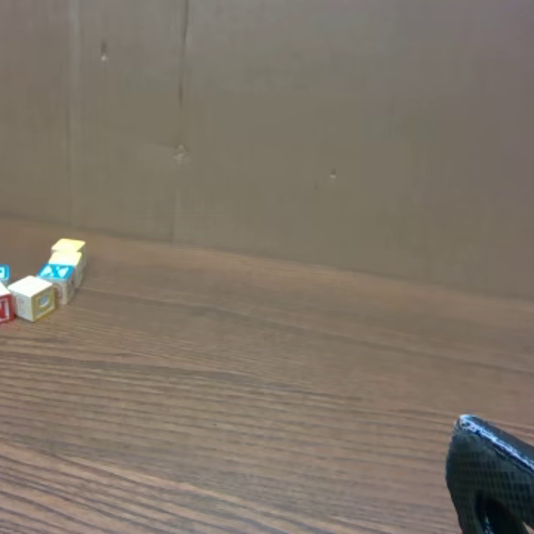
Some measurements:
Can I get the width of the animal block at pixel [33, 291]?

The animal block at pixel [33, 291] is roughly 37mm across.

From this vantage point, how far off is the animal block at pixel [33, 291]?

From the lens, the animal block at pixel [33, 291] is about 448mm away.

